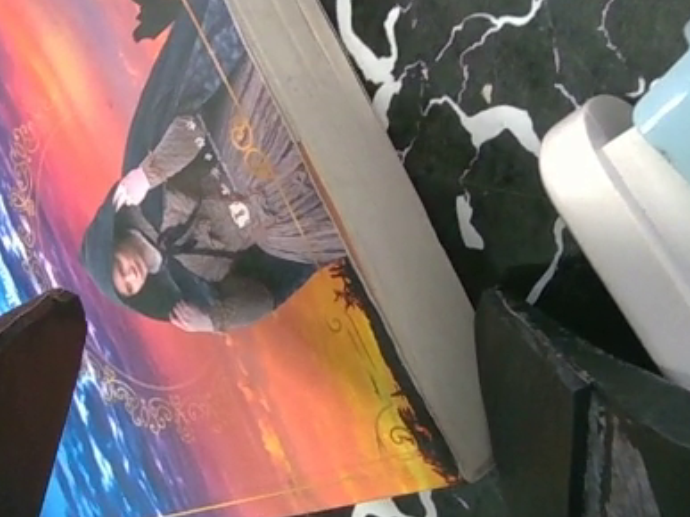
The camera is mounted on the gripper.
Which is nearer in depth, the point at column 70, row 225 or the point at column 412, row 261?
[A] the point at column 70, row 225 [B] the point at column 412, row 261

[B] the point at column 412, row 261

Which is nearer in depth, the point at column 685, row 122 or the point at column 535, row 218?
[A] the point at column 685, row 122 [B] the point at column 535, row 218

[A] the point at column 685, row 122

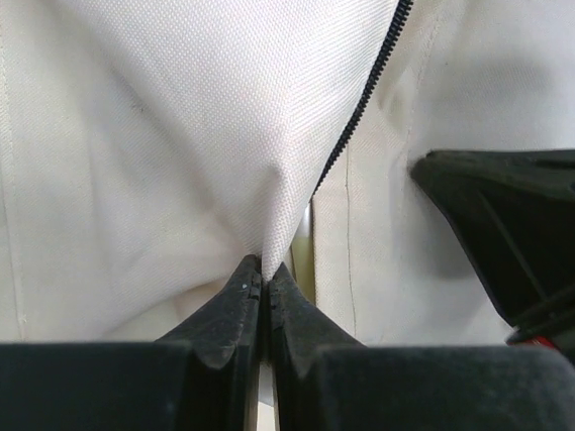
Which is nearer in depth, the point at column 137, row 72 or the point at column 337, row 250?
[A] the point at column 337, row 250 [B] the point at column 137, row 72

[B] the point at column 137, row 72

